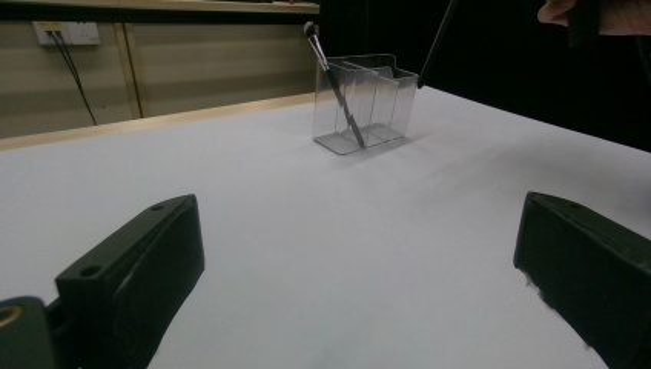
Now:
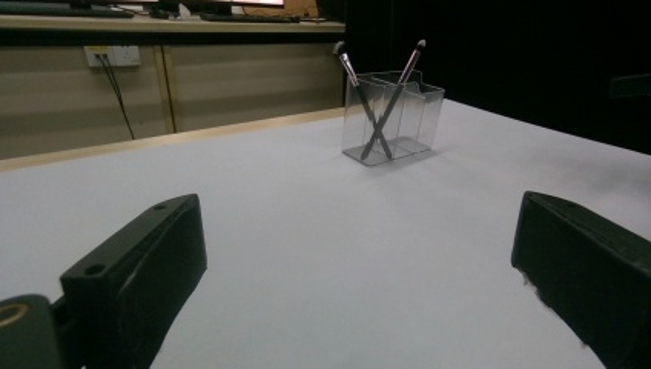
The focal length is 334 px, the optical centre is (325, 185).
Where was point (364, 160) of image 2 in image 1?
[336, 148]
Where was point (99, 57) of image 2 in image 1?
[51, 34]
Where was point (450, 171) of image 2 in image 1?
[423, 159]
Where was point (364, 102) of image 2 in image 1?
[335, 87]
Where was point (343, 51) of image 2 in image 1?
[312, 33]
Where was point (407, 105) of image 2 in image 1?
[380, 90]
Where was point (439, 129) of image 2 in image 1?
[413, 116]
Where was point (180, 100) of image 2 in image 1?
[146, 83]
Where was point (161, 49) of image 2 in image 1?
[123, 27]
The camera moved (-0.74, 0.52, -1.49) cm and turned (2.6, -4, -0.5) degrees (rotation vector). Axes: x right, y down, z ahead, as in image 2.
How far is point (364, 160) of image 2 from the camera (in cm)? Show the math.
Same point in image 1: (336, 148)
Lens distortion: small
With the camera's turn undone = (336, 148) rotated by (-2.6, 4, 0.5) degrees = (360, 163)
Shift in x = 360 - 364 = -4 px, too small to triangulate
Depth by eye ≈ 41.6 cm
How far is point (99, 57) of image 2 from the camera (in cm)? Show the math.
Same point in image 1: (51, 34)
Lens distortion: small
With the camera's turn undone = (51, 34) rotated by (-2.6, 4, 0.5) degrees = (94, 57)
Shift in x = 94 - 99 = -5 px, too small to triangulate
Depth by eye ≈ 118.5 cm
